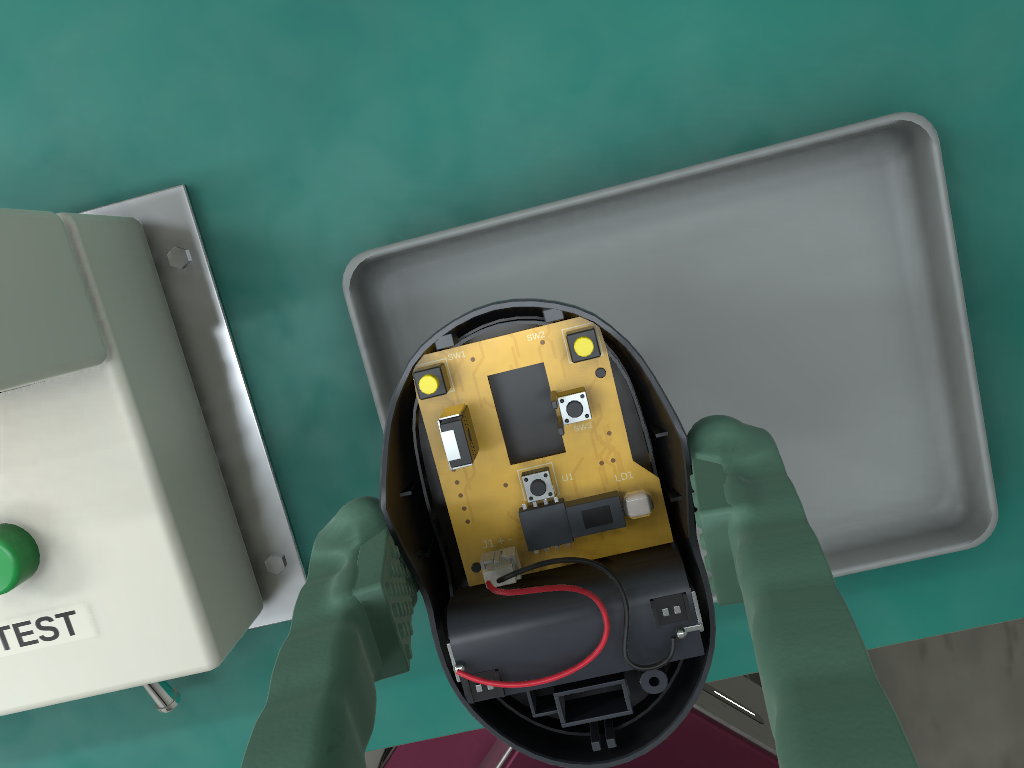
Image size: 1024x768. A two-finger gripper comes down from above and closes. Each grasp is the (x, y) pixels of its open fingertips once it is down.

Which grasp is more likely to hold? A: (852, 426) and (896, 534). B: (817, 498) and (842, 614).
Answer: B

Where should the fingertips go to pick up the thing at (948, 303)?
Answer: [[612, 155], [629, 231]]

